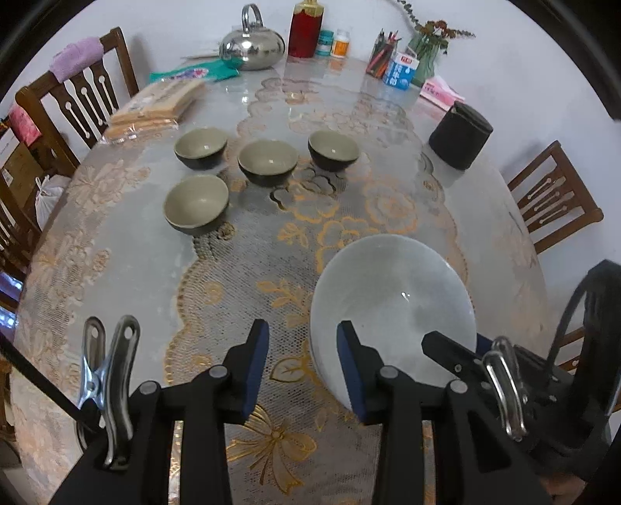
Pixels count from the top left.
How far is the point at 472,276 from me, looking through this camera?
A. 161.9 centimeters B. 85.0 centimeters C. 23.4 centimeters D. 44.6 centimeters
C
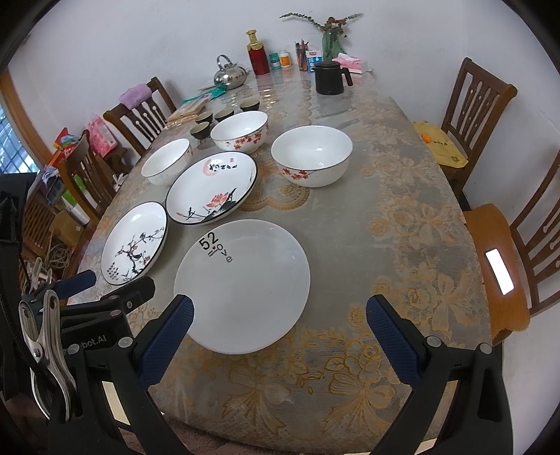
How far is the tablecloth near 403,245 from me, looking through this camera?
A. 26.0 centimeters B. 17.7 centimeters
A
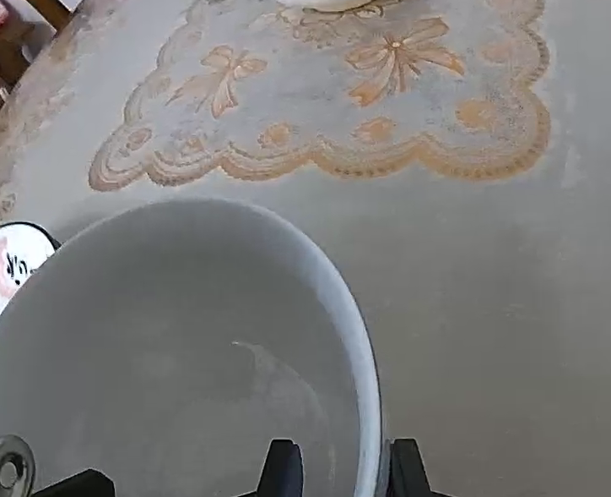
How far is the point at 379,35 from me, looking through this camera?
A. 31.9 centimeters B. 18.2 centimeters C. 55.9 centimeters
A
